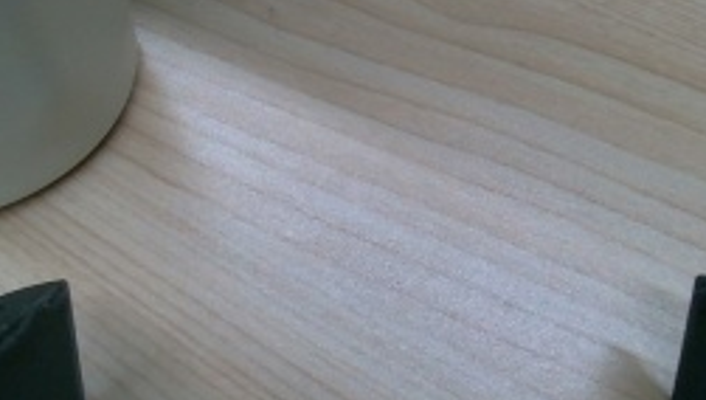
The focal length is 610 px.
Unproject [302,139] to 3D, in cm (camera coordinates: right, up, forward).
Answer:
(-1.0, 1.2, 12.1)

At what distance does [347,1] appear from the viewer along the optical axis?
14.2 centimetres

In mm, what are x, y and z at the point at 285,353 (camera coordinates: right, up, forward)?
(-11, -25, 99)

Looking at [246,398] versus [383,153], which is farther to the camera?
[383,153]

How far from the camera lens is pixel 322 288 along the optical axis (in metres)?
0.105

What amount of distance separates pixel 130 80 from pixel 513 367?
0.293 ft

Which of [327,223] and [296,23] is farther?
[296,23]

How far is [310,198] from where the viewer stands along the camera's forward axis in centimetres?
11.4

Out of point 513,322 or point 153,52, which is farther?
point 153,52

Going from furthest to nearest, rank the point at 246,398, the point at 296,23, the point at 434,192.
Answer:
the point at 296,23 → the point at 434,192 → the point at 246,398

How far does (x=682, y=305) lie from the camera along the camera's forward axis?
10.7 cm

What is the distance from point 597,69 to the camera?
0.135 meters

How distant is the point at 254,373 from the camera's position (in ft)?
0.317

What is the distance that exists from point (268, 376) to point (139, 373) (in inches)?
0.83

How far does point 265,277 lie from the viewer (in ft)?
0.346

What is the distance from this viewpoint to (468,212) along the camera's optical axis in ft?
0.375

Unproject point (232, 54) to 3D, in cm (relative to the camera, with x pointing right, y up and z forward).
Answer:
(-2.6, 3.1, 13.2)

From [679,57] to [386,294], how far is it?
8.5 cm

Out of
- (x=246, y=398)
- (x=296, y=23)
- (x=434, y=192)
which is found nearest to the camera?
(x=246, y=398)

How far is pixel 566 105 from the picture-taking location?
0.129 meters

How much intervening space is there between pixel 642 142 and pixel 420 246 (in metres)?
0.051

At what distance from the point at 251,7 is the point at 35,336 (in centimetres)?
9.4

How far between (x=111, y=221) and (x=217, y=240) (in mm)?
20
